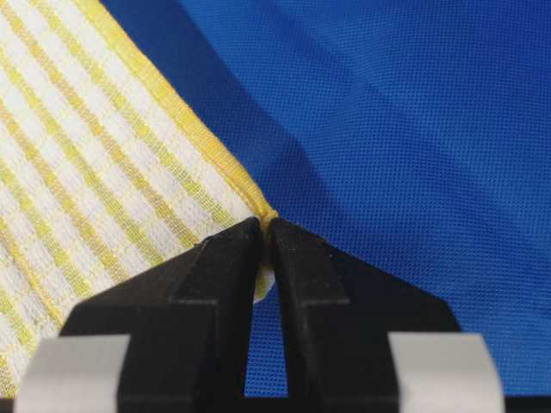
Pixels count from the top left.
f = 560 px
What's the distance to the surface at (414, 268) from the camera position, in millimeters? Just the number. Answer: 193
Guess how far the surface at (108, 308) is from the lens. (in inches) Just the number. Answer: 3
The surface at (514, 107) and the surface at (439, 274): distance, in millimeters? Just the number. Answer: 70
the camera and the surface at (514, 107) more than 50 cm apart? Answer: No.
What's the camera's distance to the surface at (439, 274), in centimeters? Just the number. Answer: 19
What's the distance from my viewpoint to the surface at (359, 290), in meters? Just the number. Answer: 0.10
